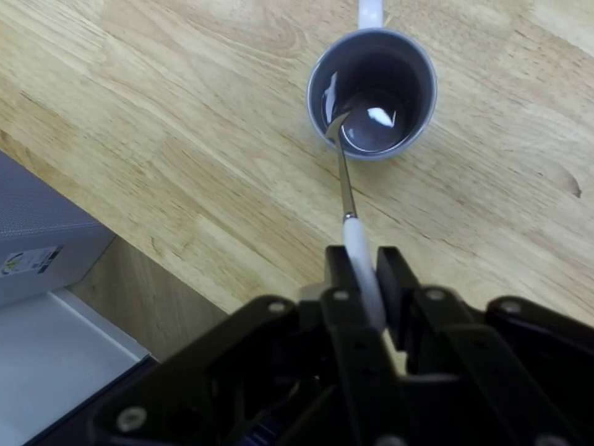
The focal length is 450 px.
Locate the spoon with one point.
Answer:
[345, 179]

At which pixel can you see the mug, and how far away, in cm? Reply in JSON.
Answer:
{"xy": [380, 61], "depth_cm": 33.8}

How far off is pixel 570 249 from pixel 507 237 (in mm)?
52

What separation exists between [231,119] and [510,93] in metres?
0.254

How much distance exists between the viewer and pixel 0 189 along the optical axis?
96.0cm

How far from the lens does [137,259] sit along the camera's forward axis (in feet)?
4.019

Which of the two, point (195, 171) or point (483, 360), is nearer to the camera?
point (483, 360)

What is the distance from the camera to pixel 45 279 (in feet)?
3.568

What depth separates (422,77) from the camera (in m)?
0.314

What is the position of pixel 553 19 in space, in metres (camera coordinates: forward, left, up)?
(0.391, -0.216, 0.172)

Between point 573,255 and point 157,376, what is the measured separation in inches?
16.10

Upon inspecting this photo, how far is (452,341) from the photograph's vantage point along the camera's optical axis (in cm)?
10.0

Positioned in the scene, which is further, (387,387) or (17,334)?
(17,334)

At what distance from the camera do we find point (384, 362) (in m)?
0.093

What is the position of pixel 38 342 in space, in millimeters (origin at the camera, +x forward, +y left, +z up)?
(1041, 603, -280)

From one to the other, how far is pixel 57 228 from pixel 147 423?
102.4cm

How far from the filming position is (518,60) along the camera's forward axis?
398mm

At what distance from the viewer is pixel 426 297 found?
0.419 ft

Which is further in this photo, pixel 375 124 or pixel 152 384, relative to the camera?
pixel 375 124
